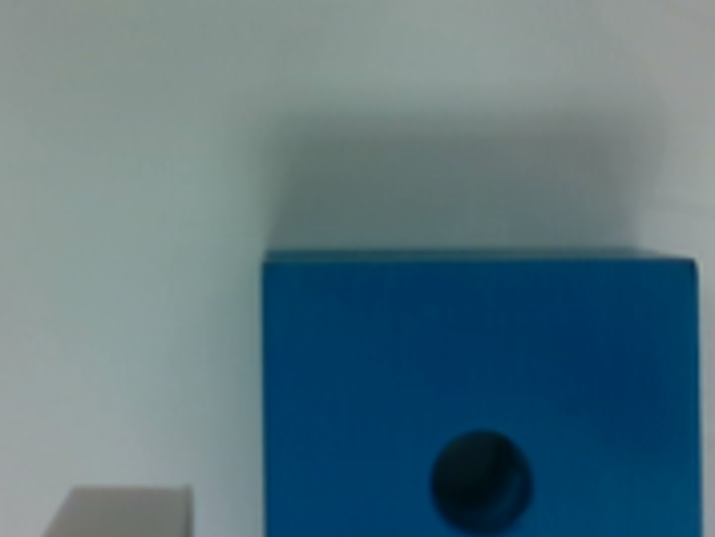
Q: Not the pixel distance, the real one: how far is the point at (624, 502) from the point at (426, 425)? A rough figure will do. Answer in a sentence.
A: The distance of the point at (624, 502) from the point at (426, 425) is about 3 cm.
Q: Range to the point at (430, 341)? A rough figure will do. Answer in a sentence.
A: Measured from the camera, the point at (430, 341) is 20 cm away.
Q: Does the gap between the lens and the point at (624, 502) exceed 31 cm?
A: No
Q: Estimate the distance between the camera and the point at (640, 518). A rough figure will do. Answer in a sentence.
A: The estimated depth of the point at (640, 518) from the camera is 20 cm.
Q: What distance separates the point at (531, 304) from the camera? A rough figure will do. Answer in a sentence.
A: The distance from the camera to the point at (531, 304) is 20 cm.
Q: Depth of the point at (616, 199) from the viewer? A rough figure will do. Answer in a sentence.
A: Relative to the camera, the point at (616, 199) sits at a depth of 23 cm.
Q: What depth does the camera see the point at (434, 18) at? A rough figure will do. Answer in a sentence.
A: The distance from the camera to the point at (434, 18) comes out to 22 cm.
